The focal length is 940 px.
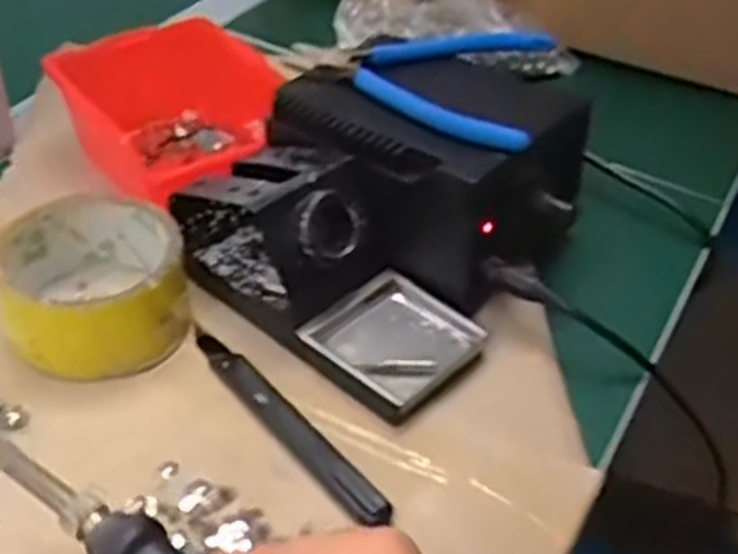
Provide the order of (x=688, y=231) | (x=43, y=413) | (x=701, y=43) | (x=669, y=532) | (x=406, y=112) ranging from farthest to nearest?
(x=669, y=532) → (x=701, y=43) → (x=688, y=231) → (x=406, y=112) → (x=43, y=413)

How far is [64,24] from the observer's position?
805mm

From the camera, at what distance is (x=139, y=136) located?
0.608 m

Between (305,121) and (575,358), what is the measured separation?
0.187 m

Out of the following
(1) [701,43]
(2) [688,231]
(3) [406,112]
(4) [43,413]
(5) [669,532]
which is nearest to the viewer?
(4) [43,413]

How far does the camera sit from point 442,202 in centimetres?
45.7

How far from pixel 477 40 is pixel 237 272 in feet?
0.621

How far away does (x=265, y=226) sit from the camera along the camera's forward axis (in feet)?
1.438

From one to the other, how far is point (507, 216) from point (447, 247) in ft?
0.181

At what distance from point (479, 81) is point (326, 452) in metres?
0.234

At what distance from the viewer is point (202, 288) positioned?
0.491 meters

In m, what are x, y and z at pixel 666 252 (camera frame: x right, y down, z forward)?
(0.181, -0.015, 0.565)

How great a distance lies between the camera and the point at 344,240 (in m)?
0.457

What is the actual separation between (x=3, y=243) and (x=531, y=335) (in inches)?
10.41

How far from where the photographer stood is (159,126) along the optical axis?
1.980 feet

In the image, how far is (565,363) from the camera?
18.53 inches

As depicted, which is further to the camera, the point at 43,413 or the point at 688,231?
the point at 688,231

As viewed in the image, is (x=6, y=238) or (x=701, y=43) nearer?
(x=6, y=238)

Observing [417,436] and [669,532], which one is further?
[669,532]

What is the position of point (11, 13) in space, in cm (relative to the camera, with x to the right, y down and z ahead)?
(-30.1, -22.2, 79.4)

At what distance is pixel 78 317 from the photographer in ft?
1.415

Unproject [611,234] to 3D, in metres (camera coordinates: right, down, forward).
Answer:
(0.147, -0.026, 0.567)

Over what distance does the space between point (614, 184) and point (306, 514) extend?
0.295 meters
